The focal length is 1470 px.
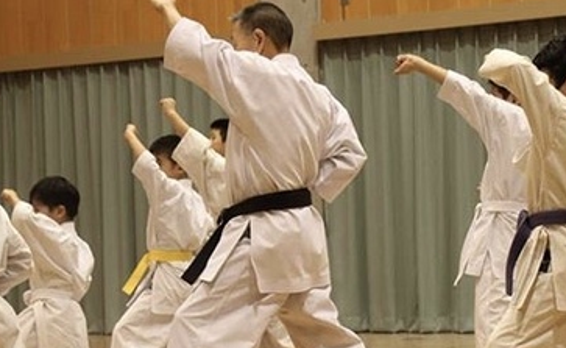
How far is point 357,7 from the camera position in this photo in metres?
10.4

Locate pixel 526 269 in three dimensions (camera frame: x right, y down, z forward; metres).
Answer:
(0.72, 0.28, 4.36)

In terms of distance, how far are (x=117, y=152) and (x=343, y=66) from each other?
6.98ft

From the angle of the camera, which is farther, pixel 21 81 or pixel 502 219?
pixel 21 81

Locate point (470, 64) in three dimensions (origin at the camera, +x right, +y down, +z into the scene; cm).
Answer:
(126, -73, 994)

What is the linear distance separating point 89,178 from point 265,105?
701 cm

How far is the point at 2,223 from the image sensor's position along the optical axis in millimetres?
4656

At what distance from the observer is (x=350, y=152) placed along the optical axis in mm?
5310

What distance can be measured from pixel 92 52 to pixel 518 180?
240 inches

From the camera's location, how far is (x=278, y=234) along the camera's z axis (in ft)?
16.1

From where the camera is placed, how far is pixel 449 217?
10074 mm

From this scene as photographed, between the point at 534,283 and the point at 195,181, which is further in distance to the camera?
the point at 195,181

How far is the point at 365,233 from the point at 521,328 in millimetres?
6136

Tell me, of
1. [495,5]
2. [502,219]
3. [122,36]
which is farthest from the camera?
[122,36]

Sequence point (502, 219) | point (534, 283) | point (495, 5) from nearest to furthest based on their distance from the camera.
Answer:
point (534, 283)
point (502, 219)
point (495, 5)

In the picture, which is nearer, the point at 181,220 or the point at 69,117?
the point at 181,220

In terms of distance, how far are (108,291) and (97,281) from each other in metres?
0.19

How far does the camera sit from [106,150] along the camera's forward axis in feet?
38.1

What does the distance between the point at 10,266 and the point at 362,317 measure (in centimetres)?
587

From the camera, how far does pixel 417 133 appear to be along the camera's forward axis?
10.2 m

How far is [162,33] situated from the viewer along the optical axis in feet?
37.2

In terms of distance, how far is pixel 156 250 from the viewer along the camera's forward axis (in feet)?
23.1

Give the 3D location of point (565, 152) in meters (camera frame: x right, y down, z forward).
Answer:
(0.83, -0.06, 4.34)
